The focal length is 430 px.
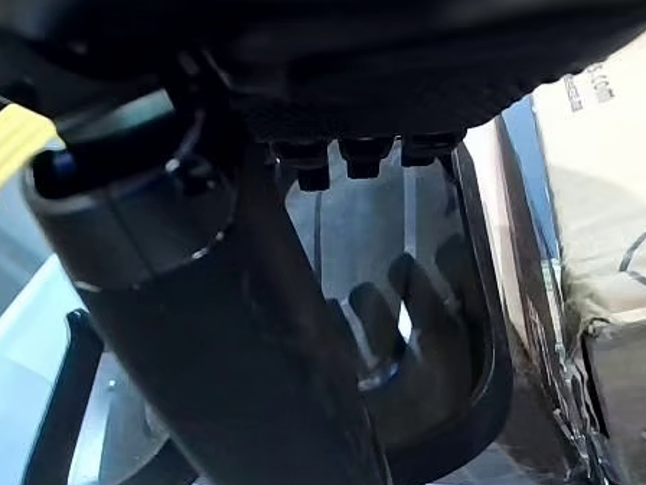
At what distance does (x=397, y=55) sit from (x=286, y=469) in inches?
2.77

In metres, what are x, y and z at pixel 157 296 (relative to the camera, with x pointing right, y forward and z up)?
(-0.023, 0.060, -0.008)

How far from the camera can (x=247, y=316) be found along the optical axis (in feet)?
0.208

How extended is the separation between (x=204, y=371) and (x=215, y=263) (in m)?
0.019

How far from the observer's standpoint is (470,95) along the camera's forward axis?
0.059 metres

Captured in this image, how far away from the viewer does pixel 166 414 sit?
0.070 metres

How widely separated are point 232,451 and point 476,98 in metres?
0.068

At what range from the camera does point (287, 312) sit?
67 millimetres

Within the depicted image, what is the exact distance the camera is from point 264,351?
2.61 inches

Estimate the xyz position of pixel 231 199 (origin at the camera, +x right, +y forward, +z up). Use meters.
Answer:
(-0.012, 0.059, 0.006)

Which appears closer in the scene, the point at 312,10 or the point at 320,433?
the point at 312,10

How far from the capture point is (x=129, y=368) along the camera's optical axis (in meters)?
0.066

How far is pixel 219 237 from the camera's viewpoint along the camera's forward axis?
59 millimetres

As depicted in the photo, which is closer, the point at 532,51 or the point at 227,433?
the point at 532,51

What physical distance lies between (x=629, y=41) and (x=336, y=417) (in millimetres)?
69

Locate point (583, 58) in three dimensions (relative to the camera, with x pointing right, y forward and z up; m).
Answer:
(0.030, 0.053, 0.021)

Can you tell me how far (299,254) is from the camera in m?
0.071

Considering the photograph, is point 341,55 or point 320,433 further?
point 320,433

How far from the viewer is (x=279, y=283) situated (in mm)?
65
